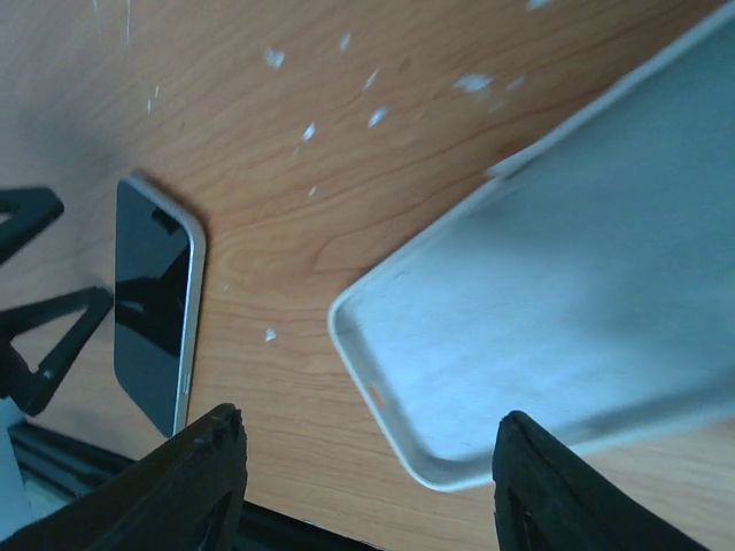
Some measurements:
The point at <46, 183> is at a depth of 31 centimeters.
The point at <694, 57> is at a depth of 9 centimeters.
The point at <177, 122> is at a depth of 21 centimeters.
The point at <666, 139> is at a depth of 10 centimeters.
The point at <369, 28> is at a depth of 14 centimeters.
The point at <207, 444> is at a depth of 8 centimeters.
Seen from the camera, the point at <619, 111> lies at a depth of 10 centimeters.
